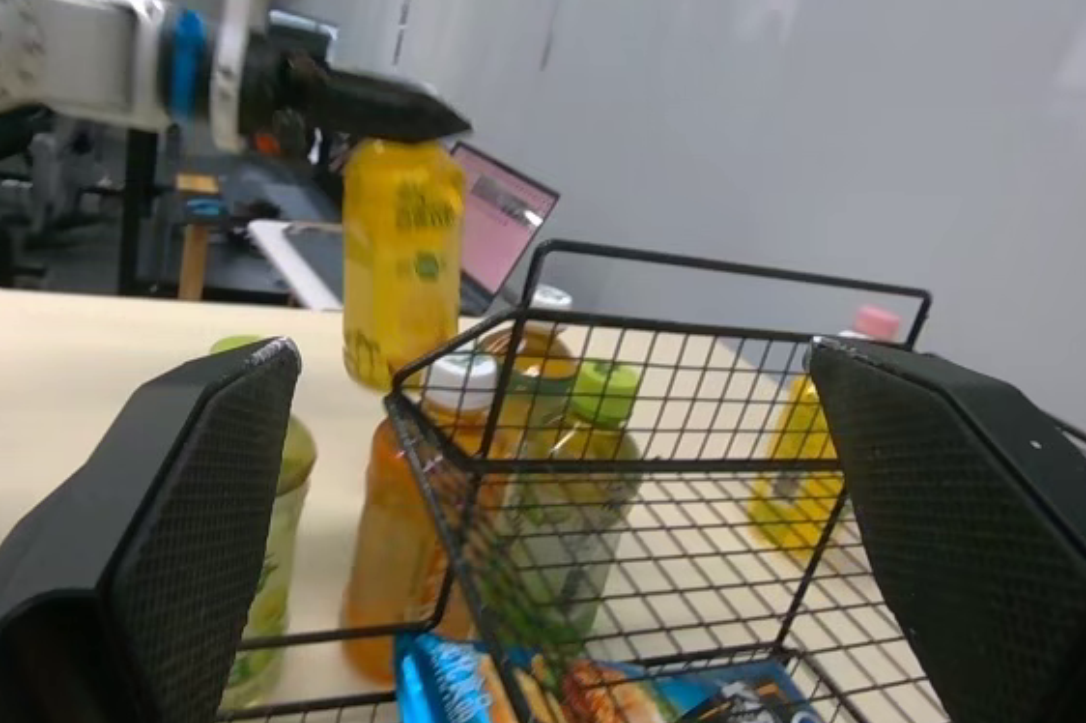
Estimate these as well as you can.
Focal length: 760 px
(1) Listing the bottle located at (404, 200) and the green cap located at (605, 385) by position from left to right, someone accidentally reversed the order. Which ended up last, the bottle located at (404, 200) or the green cap located at (605, 385)?
A. the green cap
B. the bottle
Solution: B. the bottle
(2) From the camera's angle, does the green cap located at (605, 385) head right if it's pushed at the bottle located at (404, 200)?
A. yes
B. no
Solution: B. no
(3) Going from the top of the image toward the bottom, which do you get to later: the green cap located at (605, 385) or the bottle located at (404, 200)?
A. the bottle
B. the green cap
Solution: B. the green cap
